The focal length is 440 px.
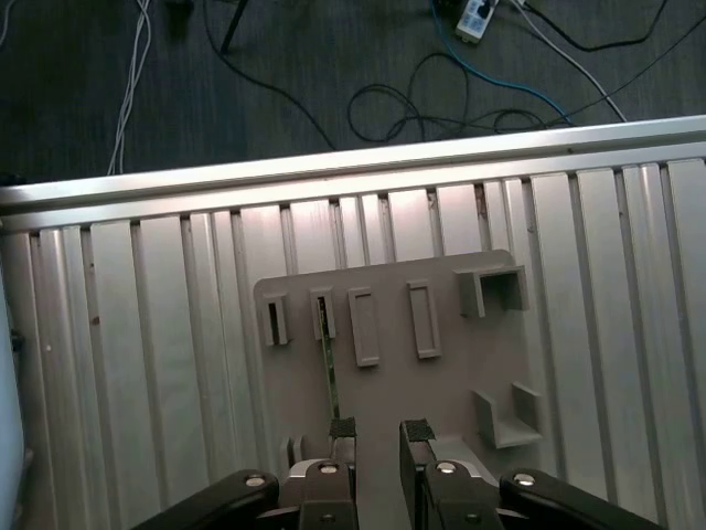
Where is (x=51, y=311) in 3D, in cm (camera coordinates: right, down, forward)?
(-23.7, 3.2, 34.2)

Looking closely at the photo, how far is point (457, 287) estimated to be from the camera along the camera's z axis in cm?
34.7

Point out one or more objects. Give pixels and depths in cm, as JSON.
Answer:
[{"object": "tray", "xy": [441, 399], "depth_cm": 34.3}, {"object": "ram", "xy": [330, 363], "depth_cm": 32.6}]

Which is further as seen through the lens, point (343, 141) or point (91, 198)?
point (343, 141)

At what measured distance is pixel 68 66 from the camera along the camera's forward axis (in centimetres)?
117.4

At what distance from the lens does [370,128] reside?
1.198 metres

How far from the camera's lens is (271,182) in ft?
1.166

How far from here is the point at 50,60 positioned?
1173mm

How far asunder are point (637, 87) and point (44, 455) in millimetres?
1549

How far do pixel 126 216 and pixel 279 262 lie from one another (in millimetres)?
127

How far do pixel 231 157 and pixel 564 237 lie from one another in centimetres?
99.6

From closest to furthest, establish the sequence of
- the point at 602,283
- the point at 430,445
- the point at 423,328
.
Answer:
1. the point at 430,445
2. the point at 423,328
3. the point at 602,283

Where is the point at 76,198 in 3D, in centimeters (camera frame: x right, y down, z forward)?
(-21.7, -5.8, 34.3)

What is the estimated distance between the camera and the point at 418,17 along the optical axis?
3.981ft

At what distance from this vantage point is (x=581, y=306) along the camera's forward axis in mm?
358

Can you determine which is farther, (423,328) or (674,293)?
(674,293)

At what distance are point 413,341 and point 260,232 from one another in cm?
14.8

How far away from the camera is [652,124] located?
36.2 cm
